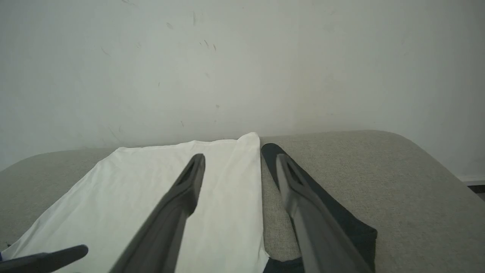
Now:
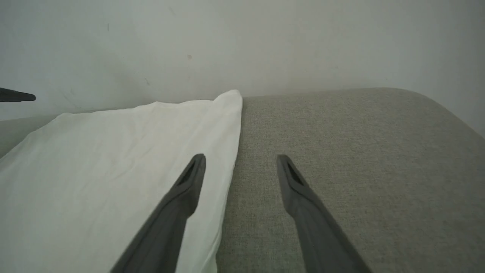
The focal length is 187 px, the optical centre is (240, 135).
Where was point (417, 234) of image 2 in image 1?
[380, 229]
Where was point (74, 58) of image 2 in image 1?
[128, 105]
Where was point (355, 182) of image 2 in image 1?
[340, 197]
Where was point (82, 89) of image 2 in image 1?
[128, 128]
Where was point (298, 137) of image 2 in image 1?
[301, 167]
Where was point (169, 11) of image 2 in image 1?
[206, 75]
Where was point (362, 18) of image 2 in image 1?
[348, 79]
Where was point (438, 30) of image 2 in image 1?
[410, 85]
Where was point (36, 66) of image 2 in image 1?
[96, 109]
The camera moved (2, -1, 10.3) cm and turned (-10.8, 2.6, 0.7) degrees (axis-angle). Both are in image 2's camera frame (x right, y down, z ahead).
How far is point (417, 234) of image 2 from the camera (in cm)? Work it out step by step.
Match in image 1: (380, 229)
Lens distortion: too large to triangulate
Depth by eye ≈ 13.6 cm
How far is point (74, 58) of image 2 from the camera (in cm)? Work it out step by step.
Match in image 1: (128, 105)
Lens distortion: too large to triangulate
Depth by eye ≈ 43.0 cm
